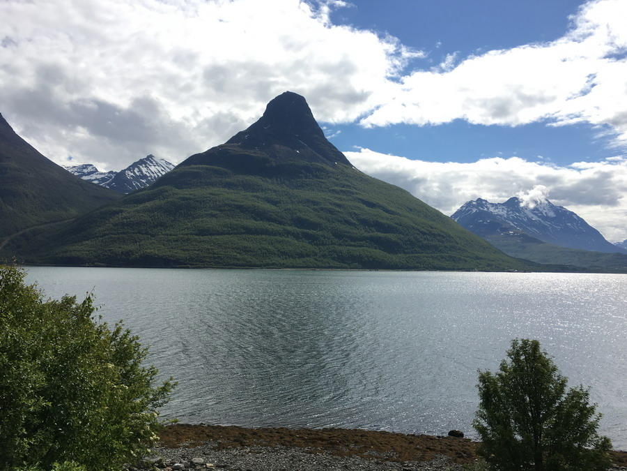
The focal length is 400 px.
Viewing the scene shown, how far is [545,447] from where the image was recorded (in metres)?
20.3

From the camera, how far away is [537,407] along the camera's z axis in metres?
21.1

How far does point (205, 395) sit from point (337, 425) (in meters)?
15.7

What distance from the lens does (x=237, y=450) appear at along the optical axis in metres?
30.3

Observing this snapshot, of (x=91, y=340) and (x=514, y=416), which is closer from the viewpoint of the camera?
(x=91, y=340)

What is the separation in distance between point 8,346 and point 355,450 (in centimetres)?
2562

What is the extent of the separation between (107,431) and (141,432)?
14.1ft

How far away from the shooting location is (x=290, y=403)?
1724 inches

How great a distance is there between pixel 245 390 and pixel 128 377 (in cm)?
2528

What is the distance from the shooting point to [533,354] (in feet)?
69.8

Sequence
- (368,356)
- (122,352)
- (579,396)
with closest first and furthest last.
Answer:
(579,396), (122,352), (368,356)

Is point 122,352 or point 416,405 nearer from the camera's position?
point 122,352

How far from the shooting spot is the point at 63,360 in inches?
627

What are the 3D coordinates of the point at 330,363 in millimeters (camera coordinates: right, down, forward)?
(2525, 18965, 59312)

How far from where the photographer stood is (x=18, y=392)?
13852 millimetres

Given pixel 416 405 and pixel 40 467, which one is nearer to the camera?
pixel 40 467

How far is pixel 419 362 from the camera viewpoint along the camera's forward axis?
62281 mm

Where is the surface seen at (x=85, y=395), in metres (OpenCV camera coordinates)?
(-9.00, 6.30, 15.82)

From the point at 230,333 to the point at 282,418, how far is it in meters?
38.9

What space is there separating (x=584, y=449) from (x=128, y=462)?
23561 mm

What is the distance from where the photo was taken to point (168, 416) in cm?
3891

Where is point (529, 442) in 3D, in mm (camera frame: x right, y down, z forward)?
(10977, 10500, 20344)

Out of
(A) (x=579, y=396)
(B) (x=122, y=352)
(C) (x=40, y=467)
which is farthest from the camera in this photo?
(B) (x=122, y=352)
